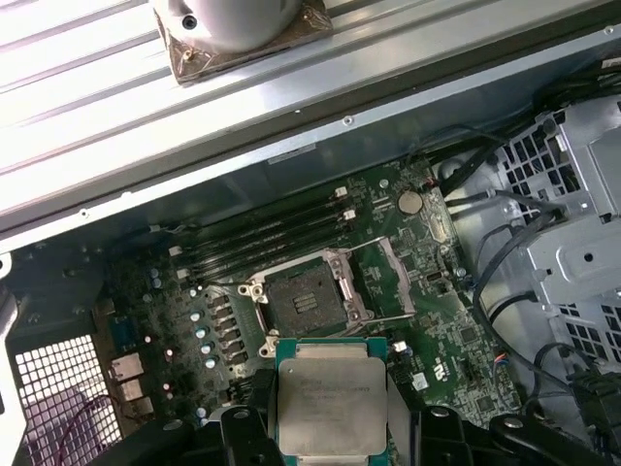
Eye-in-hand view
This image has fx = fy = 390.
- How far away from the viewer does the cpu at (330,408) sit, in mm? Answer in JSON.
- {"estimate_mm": 152}
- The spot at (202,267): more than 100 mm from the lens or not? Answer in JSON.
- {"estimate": true}
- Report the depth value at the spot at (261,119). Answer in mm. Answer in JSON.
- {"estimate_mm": 354}
